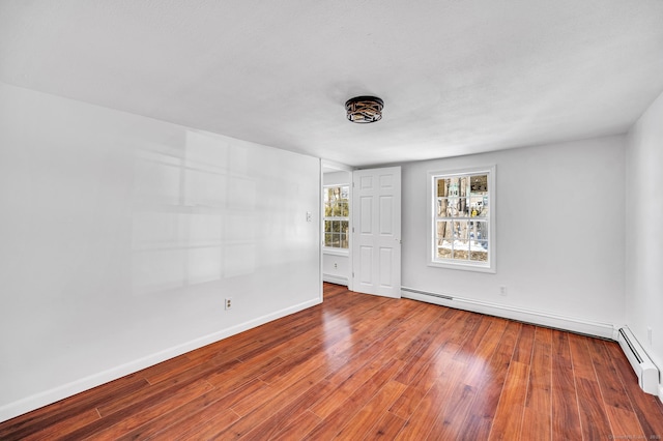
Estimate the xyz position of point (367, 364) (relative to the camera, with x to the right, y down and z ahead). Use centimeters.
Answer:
(33, 133, 270)

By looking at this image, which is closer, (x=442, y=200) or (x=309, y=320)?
(x=309, y=320)

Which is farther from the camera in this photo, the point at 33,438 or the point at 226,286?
the point at 226,286

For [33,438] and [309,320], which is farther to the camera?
[309,320]

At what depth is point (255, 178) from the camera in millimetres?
3629

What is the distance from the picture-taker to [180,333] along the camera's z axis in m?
2.91

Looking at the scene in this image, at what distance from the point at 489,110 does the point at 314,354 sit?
9.03 feet

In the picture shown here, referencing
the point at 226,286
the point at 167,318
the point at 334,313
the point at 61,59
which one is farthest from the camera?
the point at 334,313

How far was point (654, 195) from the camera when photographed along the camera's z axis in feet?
7.72

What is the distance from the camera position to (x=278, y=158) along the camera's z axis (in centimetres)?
391

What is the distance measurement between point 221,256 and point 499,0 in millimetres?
3110

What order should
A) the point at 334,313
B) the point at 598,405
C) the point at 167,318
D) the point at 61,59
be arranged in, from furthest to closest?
1. the point at 334,313
2. the point at 167,318
3. the point at 598,405
4. the point at 61,59

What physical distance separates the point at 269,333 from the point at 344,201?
11.0 feet

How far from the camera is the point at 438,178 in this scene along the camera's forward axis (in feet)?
15.3

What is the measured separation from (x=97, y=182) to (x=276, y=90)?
1.66 metres

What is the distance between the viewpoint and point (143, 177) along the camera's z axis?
8.67 ft

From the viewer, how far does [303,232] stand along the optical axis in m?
4.32

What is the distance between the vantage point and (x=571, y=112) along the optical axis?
252 centimetres

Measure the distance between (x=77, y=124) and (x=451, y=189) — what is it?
449 cm

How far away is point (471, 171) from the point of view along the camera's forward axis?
167 inches

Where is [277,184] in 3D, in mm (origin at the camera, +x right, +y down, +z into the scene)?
(-729, -479, 3914)

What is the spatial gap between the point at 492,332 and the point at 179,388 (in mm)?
3311

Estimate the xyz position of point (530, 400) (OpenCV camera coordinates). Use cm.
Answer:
(149, 134, 218)
